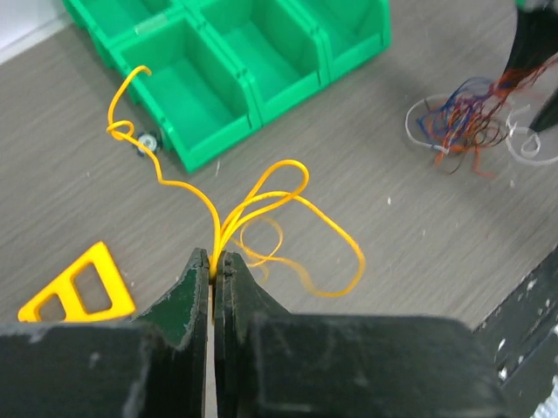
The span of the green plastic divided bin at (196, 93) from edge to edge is 12 cm.
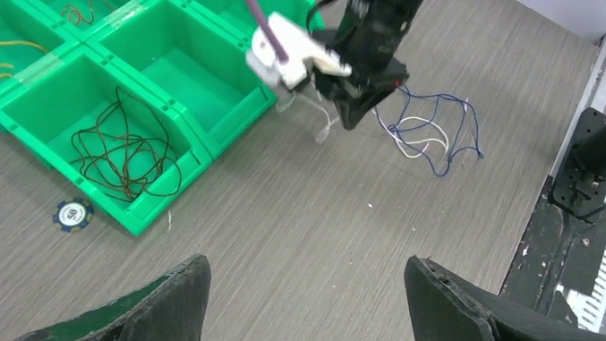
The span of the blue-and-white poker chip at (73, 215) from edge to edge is 4 cm.
